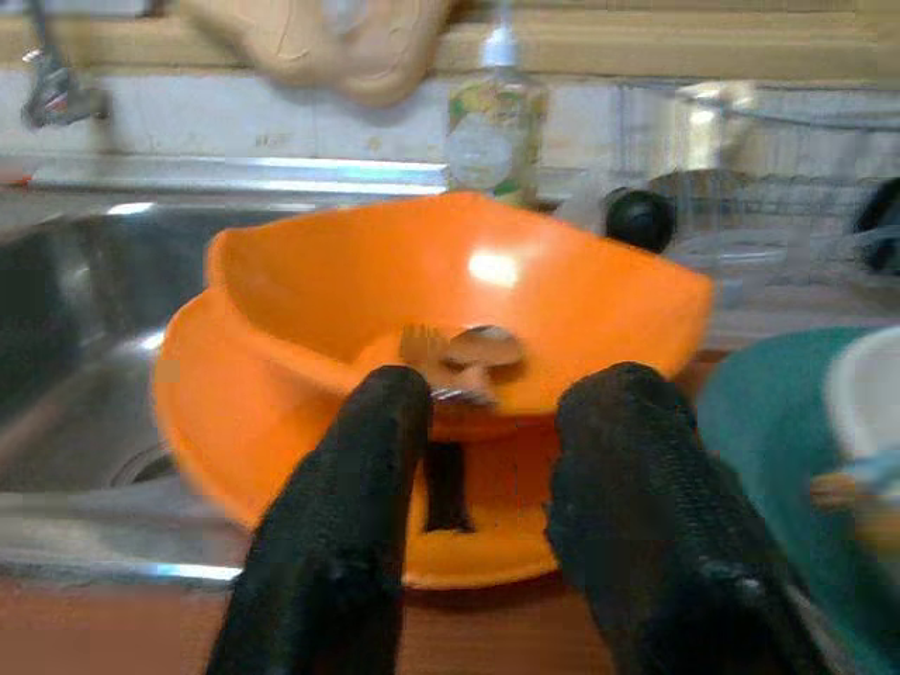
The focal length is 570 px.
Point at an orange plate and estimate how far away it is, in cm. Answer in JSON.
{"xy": [317, 287], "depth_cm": 27.0}
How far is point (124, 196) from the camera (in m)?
0.566
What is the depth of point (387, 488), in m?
0.069
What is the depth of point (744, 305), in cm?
34.5
